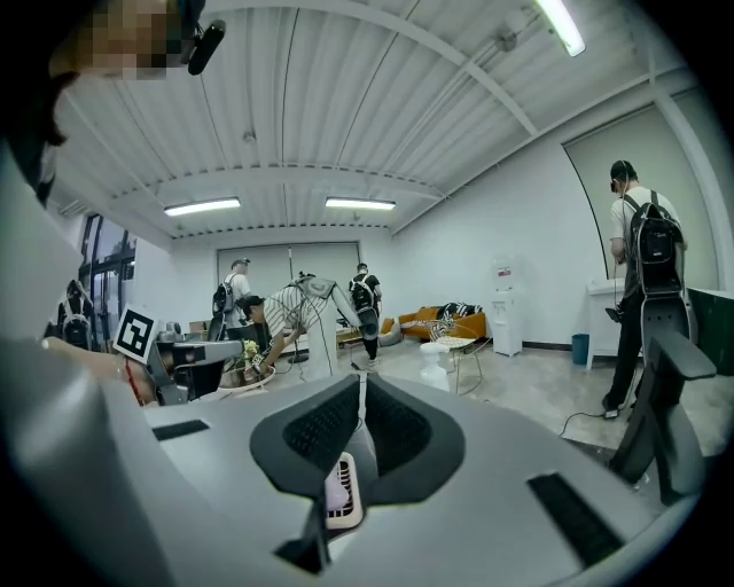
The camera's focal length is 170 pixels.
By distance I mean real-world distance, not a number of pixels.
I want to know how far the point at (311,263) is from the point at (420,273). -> 2.64 metres or so.
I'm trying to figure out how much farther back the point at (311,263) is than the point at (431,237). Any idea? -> Something like 0.56 metres.
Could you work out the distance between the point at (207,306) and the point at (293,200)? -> Roughly 2.99 metres in a straight line.
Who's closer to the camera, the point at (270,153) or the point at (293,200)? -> I'd say the point at (270,153).
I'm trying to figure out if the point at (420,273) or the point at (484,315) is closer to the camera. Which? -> It's the point at (484,315).
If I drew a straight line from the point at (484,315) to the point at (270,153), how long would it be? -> Best guess: 3.96 metres.
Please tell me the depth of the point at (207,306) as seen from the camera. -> It's about 3.01 metres away.
